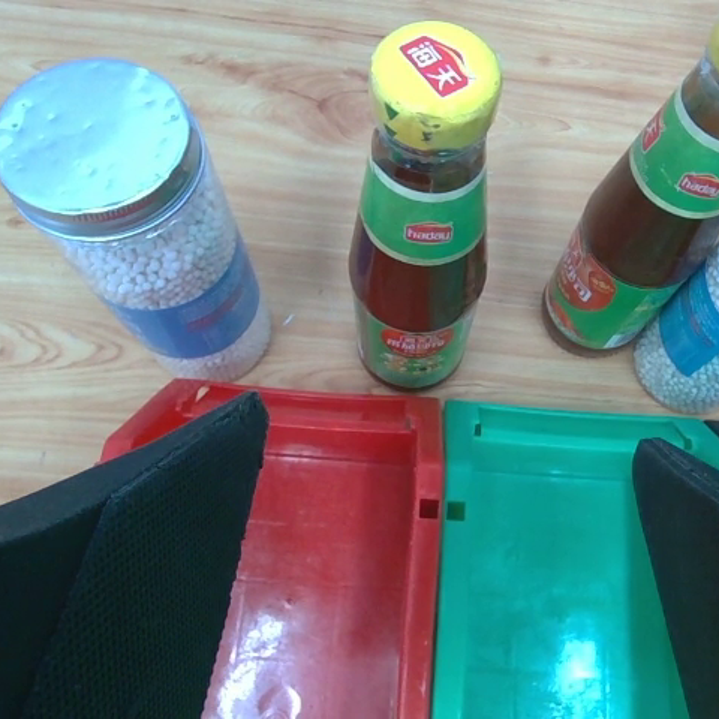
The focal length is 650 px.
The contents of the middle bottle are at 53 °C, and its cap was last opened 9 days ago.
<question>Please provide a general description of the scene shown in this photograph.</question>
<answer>Two dark sauce bottles with green labels and two clear jars of small white beads, one only partly in view, stand on a surface with a wood grain. In front of them are a red bin and a green bin placed side by side. Two black gripper fingers extend into view from the lower left and the right.</answer>
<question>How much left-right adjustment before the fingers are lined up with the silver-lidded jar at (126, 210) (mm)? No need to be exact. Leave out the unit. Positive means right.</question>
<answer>-93</answer>
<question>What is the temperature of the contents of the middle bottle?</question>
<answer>53 °C</answer>
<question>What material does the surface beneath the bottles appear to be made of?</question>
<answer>Wood or a wood-look laminate</answer>
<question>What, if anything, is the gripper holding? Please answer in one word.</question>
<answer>Nothing</answer>
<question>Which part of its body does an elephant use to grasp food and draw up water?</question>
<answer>Its trunk</answer>
